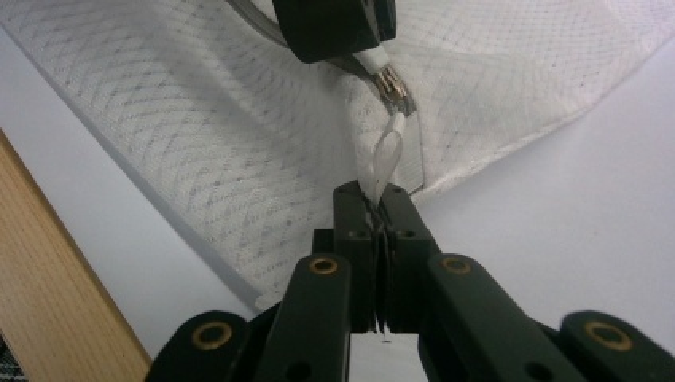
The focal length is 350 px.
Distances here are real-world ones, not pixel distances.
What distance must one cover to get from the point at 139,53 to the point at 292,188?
91 mm

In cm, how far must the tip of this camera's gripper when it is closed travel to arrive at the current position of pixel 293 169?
5.0

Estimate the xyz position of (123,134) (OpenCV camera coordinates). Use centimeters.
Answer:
(-8.7, -2.3, 14.0)

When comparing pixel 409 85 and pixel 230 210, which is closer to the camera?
pixel 230 210

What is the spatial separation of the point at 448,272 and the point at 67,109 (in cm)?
15.5

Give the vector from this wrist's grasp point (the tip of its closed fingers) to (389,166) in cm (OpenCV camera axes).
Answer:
(0.9, -1.7, 0.3)

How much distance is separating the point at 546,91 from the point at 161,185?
0.205 m

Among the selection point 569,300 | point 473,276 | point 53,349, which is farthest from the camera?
point 569,300

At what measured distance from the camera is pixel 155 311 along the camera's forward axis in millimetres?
124

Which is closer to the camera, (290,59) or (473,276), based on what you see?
(473,276)

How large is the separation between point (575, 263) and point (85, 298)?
0.206 m

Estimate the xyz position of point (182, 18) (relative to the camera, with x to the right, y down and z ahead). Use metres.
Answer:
(-0.072, -0.081, 0.160)

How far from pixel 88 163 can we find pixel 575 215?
221mm

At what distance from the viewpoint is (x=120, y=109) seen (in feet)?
0.468

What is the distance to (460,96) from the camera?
0.588 feet

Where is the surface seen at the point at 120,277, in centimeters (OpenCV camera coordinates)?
(-7.8, 3.1, 12.4)

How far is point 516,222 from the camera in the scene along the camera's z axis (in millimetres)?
164

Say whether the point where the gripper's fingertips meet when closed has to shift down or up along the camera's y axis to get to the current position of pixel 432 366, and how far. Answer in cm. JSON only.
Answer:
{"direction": "down", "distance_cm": 2.7}

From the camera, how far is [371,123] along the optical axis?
14.5 cm

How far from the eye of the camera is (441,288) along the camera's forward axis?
0.065 metres

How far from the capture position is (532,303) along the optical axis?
15.1 cm

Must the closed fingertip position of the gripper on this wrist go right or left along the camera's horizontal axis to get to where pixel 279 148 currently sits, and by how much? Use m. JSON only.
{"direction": "left", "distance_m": 0.034}

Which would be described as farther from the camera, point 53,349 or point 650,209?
point 650,209

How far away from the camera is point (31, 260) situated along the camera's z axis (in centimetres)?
12.1

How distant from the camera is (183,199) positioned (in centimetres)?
13.8

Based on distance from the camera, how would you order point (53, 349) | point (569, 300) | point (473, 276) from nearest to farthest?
point (473, 276), point (53, 349), point (569, 300)

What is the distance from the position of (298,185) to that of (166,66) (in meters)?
0.080
